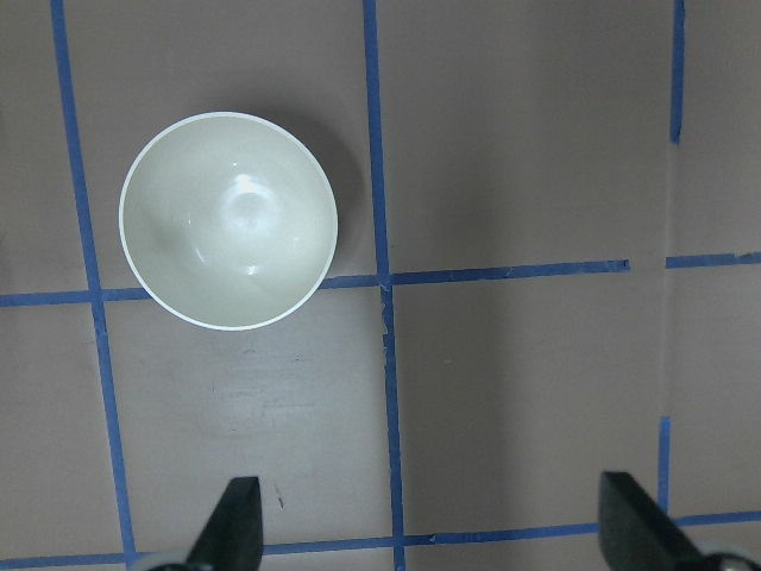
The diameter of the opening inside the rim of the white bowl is 0.143 meters.
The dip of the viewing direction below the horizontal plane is 81 degrees.
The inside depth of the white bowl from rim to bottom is 0.068 meters.
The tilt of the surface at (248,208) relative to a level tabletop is 7 degrees.
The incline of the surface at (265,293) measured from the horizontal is 65 degrees.
